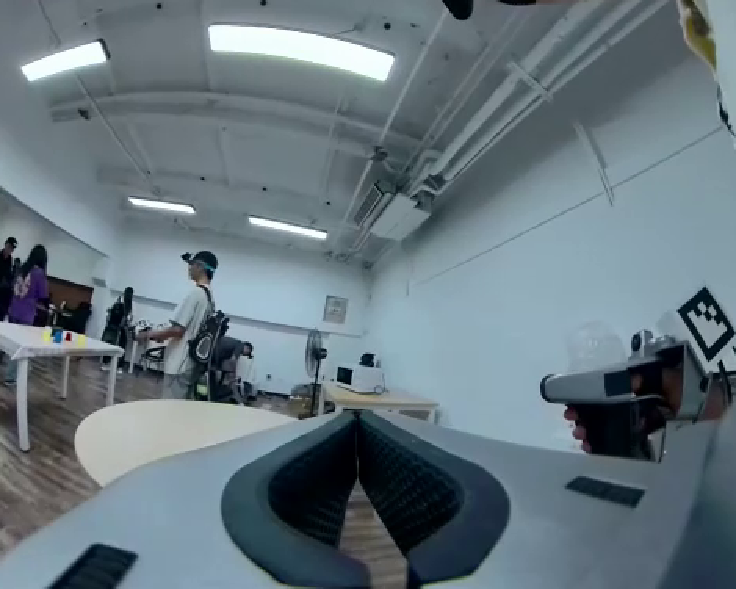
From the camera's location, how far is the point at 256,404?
419.5 cm

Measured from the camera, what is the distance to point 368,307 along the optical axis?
619.6 cm

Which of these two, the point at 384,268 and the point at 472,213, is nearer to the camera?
the point at 472,213

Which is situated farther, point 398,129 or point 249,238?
point 249,238

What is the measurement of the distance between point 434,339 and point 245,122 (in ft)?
12.685

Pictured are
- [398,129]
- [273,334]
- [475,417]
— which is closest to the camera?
[475,417]

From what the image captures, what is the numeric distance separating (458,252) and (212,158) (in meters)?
4.337

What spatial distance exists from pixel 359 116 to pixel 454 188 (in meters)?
1.717

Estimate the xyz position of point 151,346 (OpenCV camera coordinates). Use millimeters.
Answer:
(-5329, 1296, 4469)

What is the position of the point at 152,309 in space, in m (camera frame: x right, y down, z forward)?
(-5.474, 0.369, 4.716)

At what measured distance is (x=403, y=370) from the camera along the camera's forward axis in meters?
3.737

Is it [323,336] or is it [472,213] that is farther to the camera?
[323,336]

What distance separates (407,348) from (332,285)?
120.88 inches

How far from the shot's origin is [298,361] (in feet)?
18.443

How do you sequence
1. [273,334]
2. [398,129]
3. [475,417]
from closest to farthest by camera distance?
1. [475,417]
2. [398,129]
3. [273,334]

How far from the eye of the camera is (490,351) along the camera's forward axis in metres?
2.176

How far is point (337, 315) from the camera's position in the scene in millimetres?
6027

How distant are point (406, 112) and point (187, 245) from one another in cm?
590.4

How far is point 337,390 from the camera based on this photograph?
249.0 cm

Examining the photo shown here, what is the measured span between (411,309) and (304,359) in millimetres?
3184

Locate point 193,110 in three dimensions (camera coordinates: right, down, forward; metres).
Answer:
(-2.352, -2.558, 2.282)

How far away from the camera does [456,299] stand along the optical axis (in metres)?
2.875

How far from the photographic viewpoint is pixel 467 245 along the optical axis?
112.73 inches
